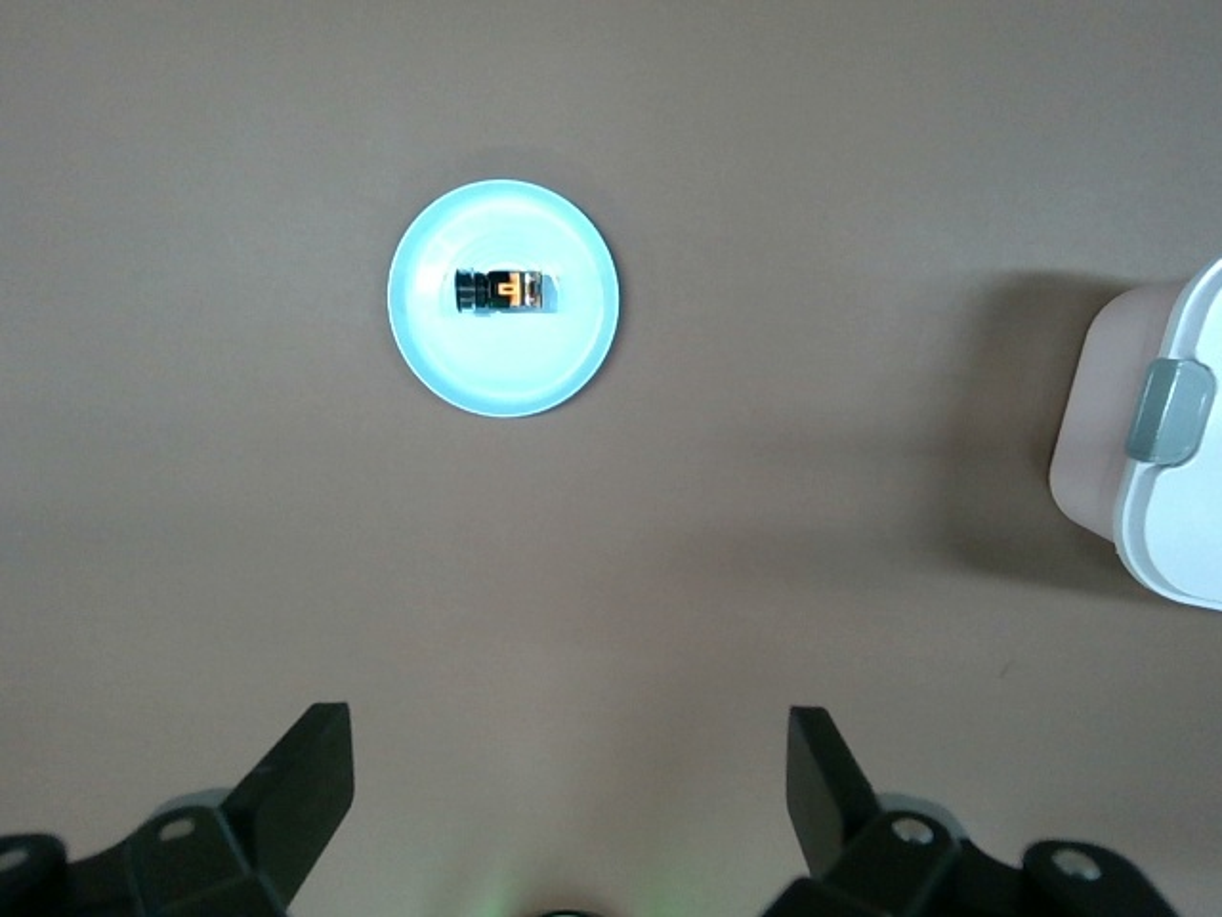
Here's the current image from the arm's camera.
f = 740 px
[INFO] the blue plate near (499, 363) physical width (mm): 182
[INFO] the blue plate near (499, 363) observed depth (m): 0.607
